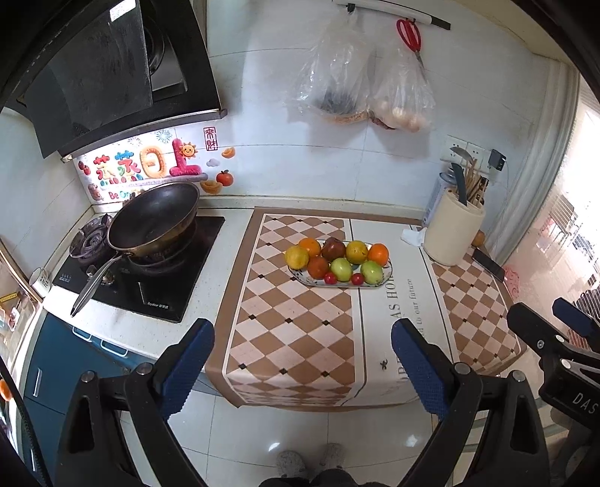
How far is point [227, 225] from where the picture was taken? -> 725 millimetres.
Which is closer: point [373, 85], point [474, 282]? -> Point [373, 85].
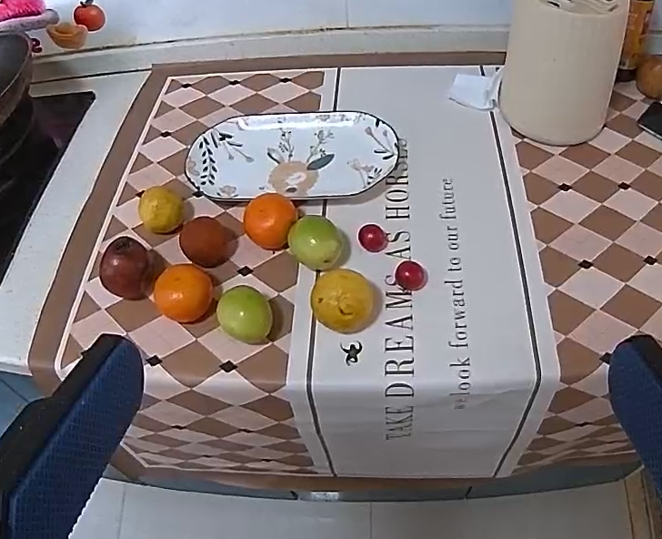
How far is point [209, 77] from where the picture was taken? -> 867 millimetres.
Which is closer: point [47, 35], point [477, 408]? -> Point [477, 408].
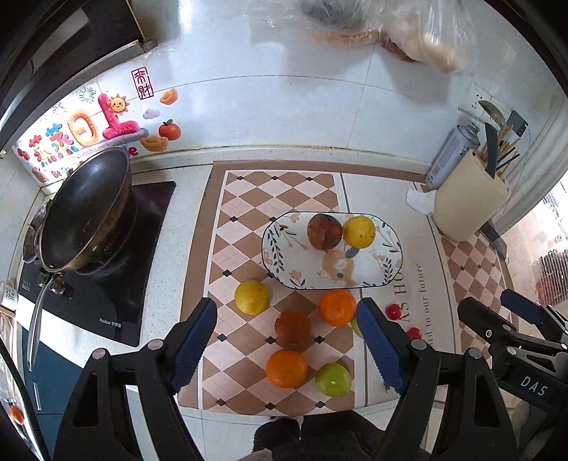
How far is point [218, 137] from where the picture was taken? -> 472 millimetres.
Which is closer: point [362, 256], point [348, 383]? -> Point [348, 383].
